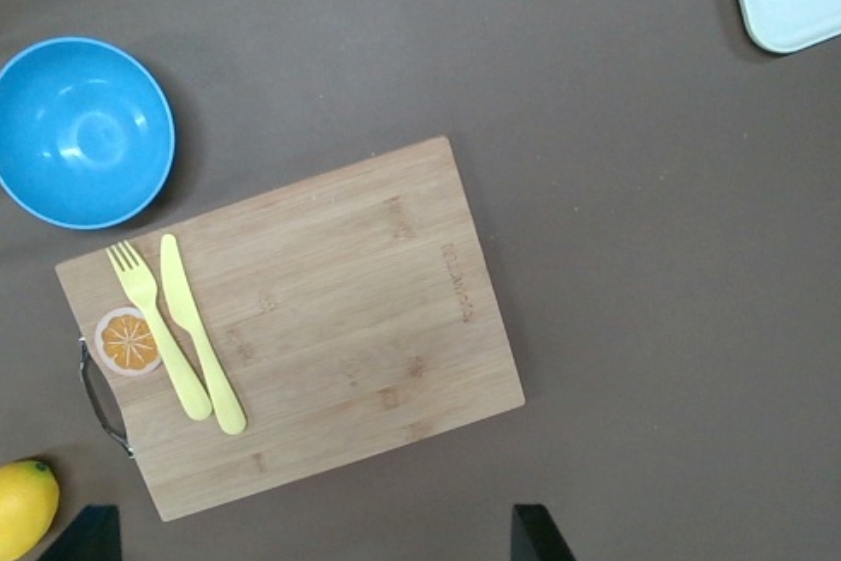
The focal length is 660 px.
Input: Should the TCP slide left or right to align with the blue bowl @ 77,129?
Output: left
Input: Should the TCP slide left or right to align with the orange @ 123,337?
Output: left
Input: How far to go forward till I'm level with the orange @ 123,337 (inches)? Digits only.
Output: 14.5
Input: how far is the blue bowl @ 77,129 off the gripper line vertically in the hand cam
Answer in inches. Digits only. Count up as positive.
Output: 5.5
